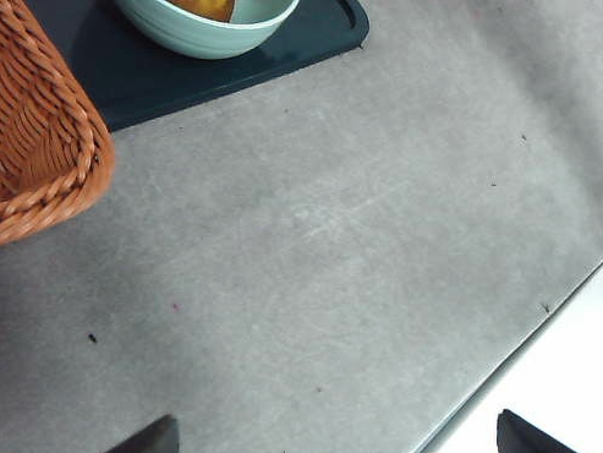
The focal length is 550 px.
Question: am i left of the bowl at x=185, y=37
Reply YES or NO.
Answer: NO

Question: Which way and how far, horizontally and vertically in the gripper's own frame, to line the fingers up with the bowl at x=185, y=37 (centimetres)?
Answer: 8.7cm to the left / 9.6cm up

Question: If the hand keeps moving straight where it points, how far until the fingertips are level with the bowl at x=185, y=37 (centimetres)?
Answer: 23.7cm

